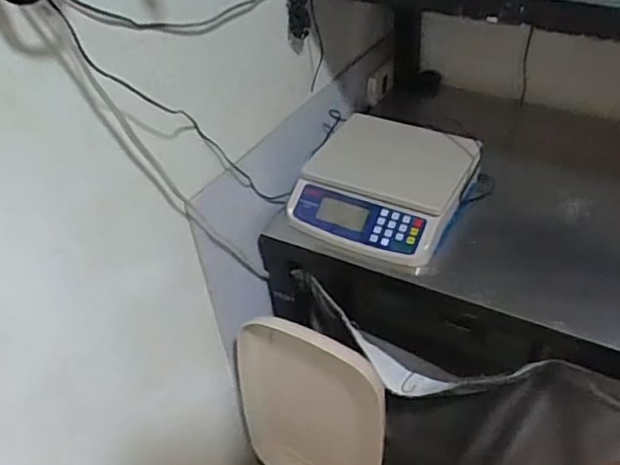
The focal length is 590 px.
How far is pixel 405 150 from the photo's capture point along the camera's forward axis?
89.4cm

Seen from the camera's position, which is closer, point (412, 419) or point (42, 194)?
point (42, 194)

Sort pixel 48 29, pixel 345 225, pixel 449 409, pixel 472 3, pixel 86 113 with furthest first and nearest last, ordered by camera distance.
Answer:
1. pixel 449 409
2. pixel 345 225
3. pixel 472 3
4. pixel 86 113
5. pixel 48 29

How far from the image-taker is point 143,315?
0.728 metres

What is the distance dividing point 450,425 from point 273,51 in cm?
64.9

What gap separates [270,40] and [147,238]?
31.1cm

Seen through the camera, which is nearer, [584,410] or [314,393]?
[584,410]

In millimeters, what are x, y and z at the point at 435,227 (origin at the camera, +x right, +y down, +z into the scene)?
(168, -7, 775)

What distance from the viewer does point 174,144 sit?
68.7 centimetres

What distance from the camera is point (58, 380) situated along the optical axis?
641 mm

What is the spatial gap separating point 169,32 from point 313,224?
0.305 meters

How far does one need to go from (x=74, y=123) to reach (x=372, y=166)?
47.4cm

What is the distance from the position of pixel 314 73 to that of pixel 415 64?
25.7 cm

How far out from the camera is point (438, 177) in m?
0.893

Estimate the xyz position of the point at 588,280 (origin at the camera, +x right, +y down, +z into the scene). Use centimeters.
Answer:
(35.7, 6.2, 73.0)

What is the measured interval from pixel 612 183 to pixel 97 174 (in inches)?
27.64

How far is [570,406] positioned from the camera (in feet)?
2.472

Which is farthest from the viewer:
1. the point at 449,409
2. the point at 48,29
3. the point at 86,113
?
the point at 449,409

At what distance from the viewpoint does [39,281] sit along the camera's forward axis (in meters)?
0.585

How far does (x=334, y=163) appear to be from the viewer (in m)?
0.926

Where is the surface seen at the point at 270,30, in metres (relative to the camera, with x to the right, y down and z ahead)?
(-0.049, -0.262, 0.789)

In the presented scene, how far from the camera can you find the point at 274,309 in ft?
3.060

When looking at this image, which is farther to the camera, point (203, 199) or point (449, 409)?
point (449, 409)
